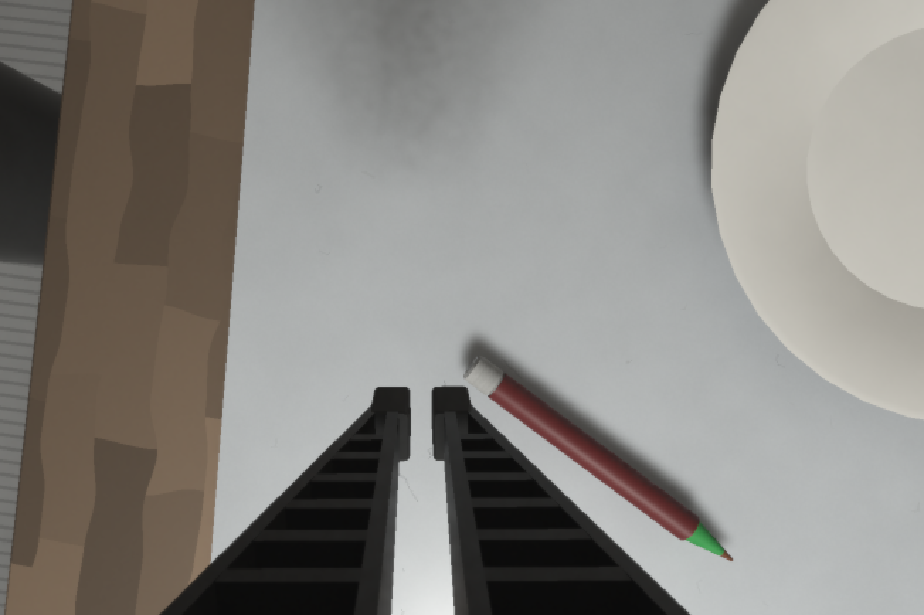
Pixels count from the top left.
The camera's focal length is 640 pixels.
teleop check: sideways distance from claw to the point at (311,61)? left 41 mm
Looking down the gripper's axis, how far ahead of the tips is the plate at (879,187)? 92 mm
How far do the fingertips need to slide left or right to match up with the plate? right 163 mm
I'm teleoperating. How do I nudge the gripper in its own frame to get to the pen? right 61 mm / down 46 mm / forward 67 mm
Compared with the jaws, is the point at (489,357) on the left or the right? right
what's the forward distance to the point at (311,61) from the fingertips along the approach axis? 115 mm
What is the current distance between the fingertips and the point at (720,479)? 146 mm
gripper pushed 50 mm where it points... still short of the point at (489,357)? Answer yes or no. yes
